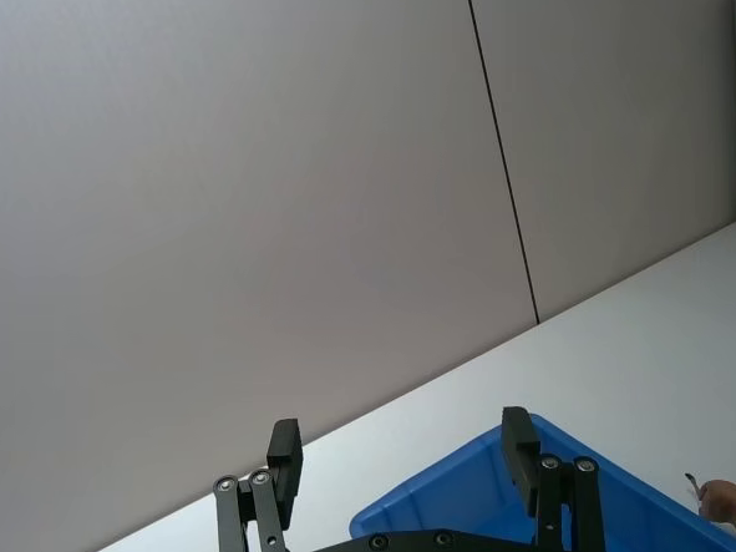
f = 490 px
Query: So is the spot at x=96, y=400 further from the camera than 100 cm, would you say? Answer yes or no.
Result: no
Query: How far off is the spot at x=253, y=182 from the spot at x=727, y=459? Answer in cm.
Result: 49.7 cm
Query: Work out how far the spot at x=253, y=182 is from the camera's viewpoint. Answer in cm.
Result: 51.4 cm
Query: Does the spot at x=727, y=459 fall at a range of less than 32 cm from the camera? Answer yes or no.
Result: no
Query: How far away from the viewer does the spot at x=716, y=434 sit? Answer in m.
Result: 0.425 m
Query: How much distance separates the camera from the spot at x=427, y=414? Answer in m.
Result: 0.570 m
